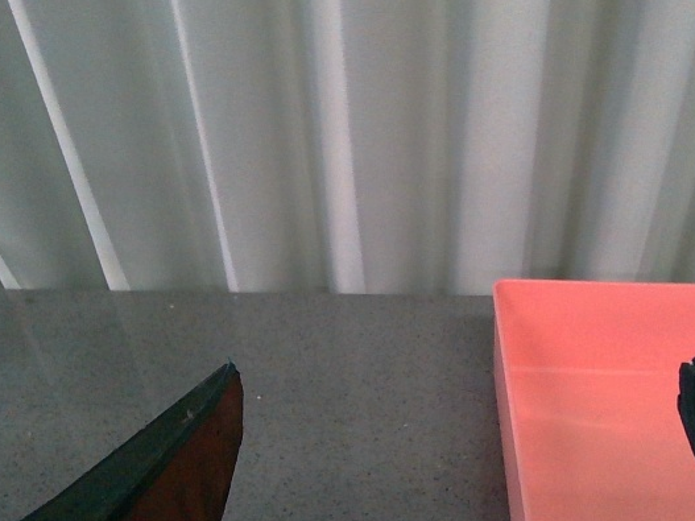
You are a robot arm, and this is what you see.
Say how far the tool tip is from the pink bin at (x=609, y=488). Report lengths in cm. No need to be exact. 39
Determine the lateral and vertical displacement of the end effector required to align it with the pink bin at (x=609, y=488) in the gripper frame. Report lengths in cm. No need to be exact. right by 15 / down by 30
